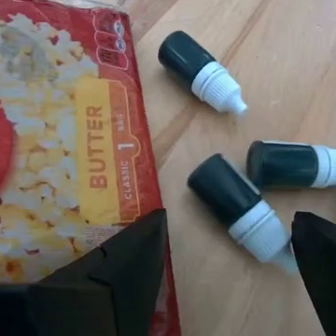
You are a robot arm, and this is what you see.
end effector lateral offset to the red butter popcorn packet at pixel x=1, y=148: 7.3 cm to the left
